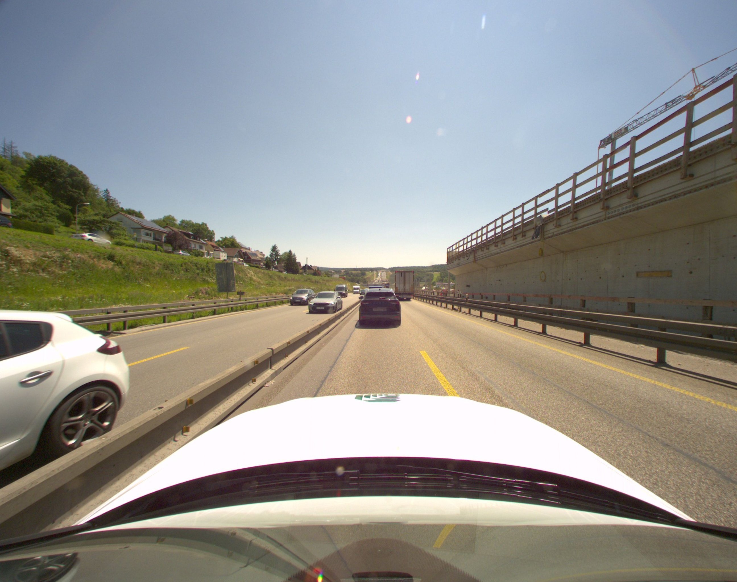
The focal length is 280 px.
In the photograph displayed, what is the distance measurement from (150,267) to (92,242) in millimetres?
7607

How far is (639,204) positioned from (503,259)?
1112cm

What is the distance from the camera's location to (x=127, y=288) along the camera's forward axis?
92.3ft

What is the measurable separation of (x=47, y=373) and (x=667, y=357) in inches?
393

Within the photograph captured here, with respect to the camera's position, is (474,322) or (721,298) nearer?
(721,298)

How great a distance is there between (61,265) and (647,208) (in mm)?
41807

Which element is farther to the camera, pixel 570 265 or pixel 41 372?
pixel 570 265

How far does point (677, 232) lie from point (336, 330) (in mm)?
11857

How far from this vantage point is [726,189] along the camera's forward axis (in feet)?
22.5

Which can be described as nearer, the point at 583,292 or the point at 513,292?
the point at 583,292

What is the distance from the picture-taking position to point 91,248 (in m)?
33.4

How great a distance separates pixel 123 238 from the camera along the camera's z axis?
61.7 m

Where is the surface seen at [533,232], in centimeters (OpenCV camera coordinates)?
(884, -312, 1525)

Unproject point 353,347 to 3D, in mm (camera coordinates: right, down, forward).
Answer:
(-539, 1523, 7362)

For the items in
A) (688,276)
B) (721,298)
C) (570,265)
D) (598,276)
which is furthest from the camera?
(570,265)

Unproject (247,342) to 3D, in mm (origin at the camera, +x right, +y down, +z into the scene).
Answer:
(-3709, 1549, 8133)

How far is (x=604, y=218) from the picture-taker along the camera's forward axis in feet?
34.3

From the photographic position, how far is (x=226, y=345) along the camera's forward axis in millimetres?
7933

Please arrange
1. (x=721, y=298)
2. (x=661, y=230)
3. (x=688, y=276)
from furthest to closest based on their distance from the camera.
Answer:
(x=661, y=230), (x=688, y=276), (x=721, y=298)

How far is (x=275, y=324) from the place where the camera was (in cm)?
1257

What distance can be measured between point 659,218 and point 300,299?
24.7 metres

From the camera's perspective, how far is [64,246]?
2932 centimetres

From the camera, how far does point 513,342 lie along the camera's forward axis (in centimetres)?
794
